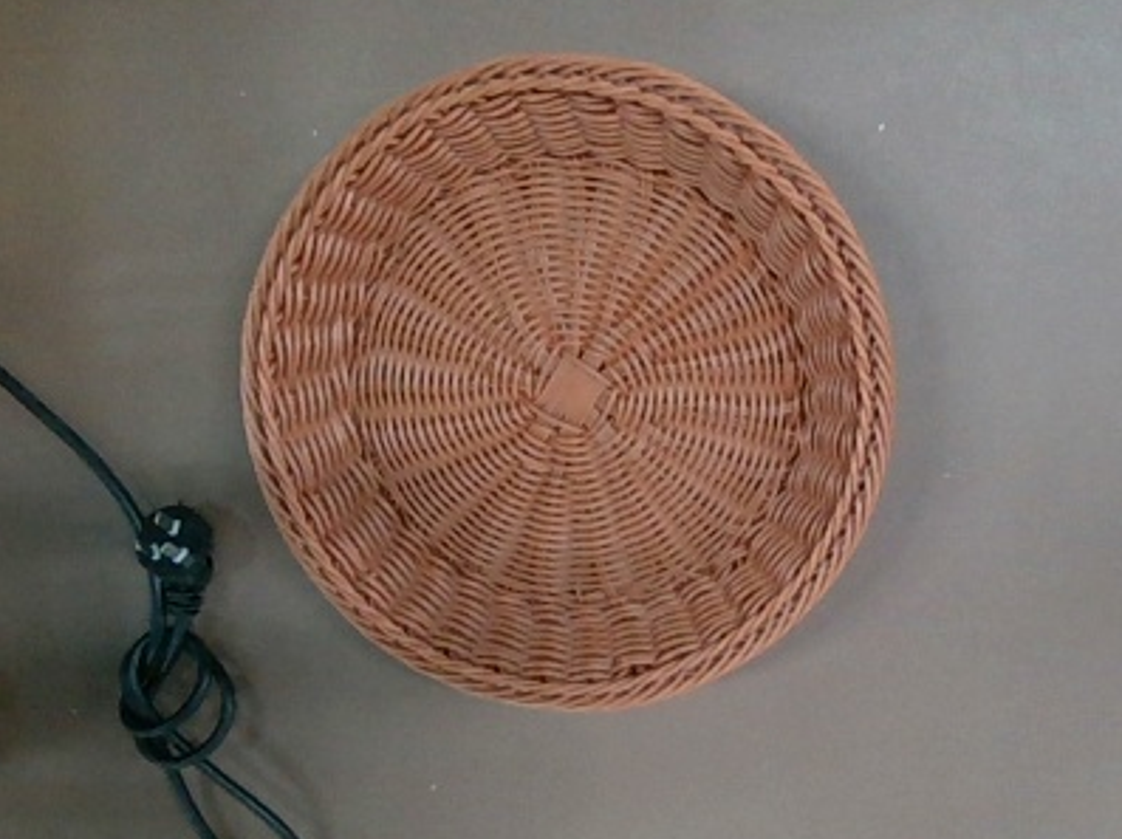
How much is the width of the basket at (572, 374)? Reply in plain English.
Best guess: 28.9 centimeters.
